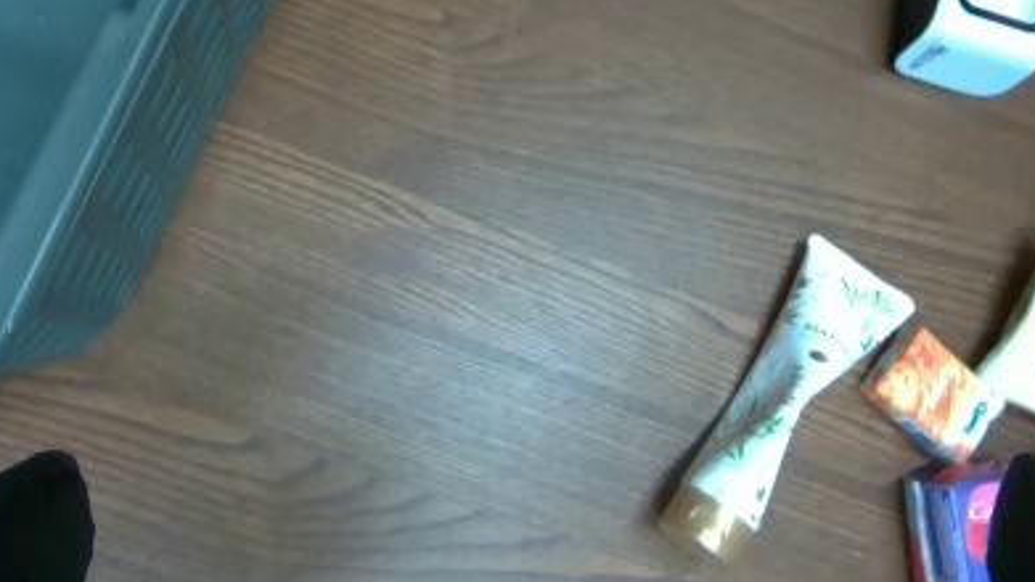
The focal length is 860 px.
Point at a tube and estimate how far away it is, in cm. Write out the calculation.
Position in the image: (848, 310)
Edge pixels: (677, 541), (865, 268)
Size in pixels = √((865 - 677)² + (541 - 268)²) = 331 px
Actual size ≈ 20.8 cm
Distance from the camera = focal length · actual size / size in pixels = 860 · 20.8 / 331 = 54.0 cm
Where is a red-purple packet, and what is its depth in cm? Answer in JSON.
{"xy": [948, 496], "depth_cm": 52.1}
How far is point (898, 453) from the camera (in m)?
0.555
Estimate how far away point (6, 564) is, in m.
0.081
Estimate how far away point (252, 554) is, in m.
0.466
